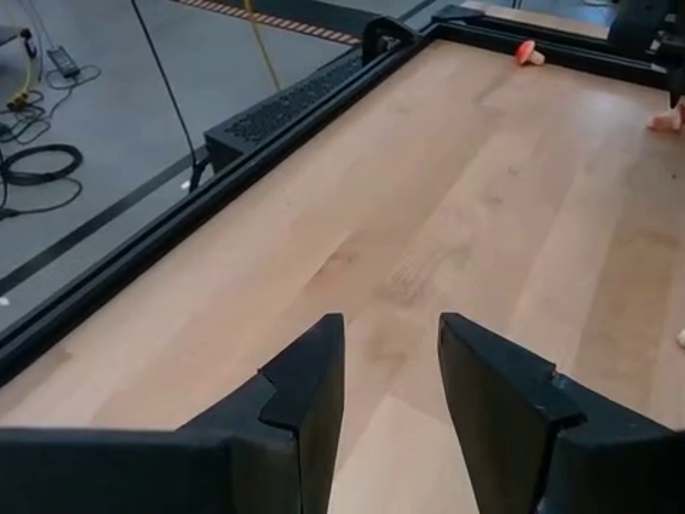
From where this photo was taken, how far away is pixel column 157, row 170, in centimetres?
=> Looks like 201.7 centimetres.
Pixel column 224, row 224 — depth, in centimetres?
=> Maybe 39.9 centimetres.
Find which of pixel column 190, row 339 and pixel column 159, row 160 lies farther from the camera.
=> Pixel column 159, row 160 is further.
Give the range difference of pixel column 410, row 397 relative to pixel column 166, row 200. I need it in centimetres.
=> Something like -157.8 centimetres.
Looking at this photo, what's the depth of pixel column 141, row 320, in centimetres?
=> About 32.9 centimetres.
